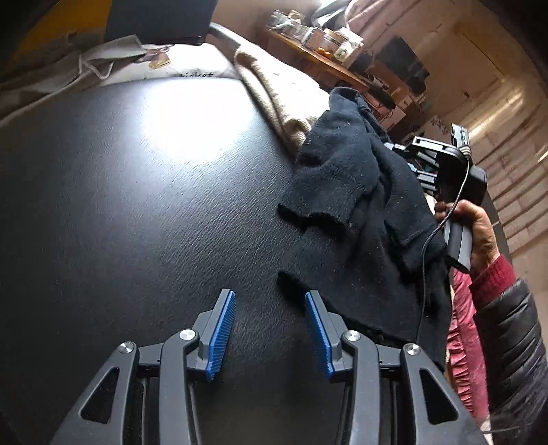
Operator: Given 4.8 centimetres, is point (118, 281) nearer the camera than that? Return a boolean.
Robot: false
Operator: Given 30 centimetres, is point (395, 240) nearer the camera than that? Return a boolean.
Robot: true
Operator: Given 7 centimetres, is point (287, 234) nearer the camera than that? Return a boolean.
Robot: false
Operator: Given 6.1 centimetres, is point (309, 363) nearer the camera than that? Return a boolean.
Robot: false
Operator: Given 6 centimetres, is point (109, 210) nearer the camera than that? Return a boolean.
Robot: false
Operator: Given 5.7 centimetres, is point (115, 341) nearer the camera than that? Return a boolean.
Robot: false
